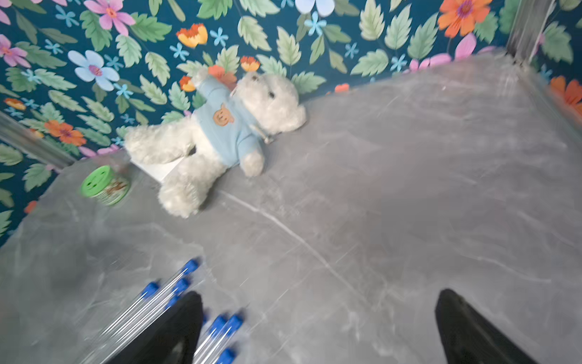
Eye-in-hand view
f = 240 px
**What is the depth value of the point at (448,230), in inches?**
Around 10.8 inches.

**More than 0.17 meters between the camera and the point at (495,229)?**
yes

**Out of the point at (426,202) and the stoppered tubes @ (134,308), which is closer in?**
Going with the point at (426,202).

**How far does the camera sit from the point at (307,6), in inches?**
Around 15.5 inches.

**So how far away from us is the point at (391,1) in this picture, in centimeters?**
It's roughly 37.6 centimeters from the lens.

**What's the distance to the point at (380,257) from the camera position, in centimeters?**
Roughly 28.8 centimeters from the viewpoint.

